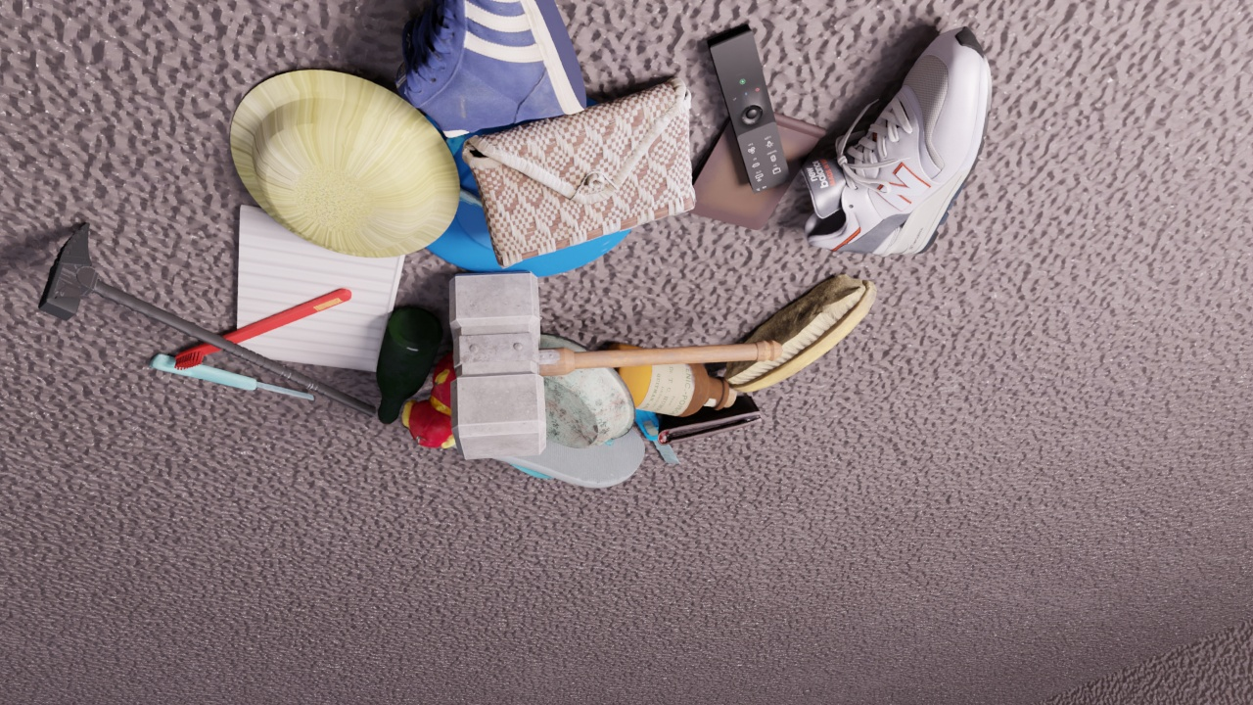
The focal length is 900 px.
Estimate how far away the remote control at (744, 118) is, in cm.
73.4
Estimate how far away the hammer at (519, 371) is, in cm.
86.2
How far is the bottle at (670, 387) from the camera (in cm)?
100.0
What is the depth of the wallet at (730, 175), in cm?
79.2
